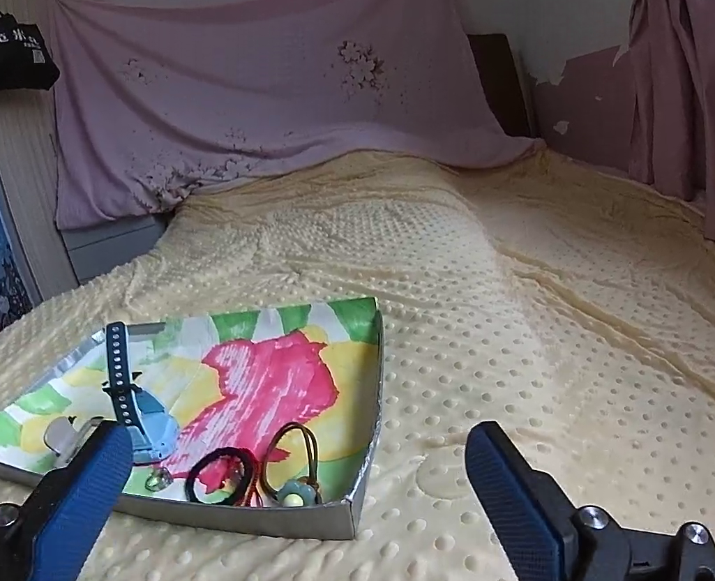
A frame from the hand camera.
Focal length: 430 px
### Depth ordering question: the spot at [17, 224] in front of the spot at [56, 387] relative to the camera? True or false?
False.

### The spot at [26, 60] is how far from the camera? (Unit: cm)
92.4

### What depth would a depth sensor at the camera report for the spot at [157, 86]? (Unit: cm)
142.8

